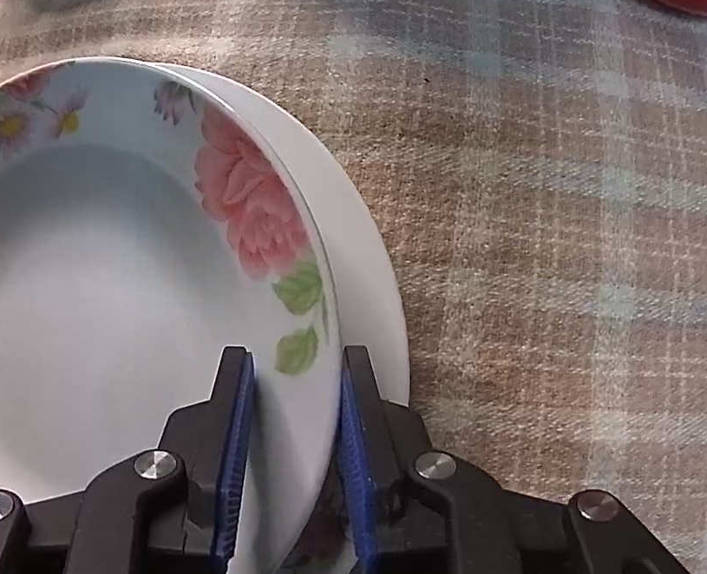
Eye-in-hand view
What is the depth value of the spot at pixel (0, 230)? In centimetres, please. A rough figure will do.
It's roughly 16 cm from the lens.
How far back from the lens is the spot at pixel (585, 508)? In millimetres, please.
Looks like 74 mm.
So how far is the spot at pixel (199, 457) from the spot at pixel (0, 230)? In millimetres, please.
Close to 131 mm.
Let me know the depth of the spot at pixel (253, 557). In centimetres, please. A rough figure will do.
It's 11 cm away.
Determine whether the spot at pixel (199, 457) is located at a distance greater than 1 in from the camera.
yes
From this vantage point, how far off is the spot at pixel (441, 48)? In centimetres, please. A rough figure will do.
Somewhere near 17 cm.
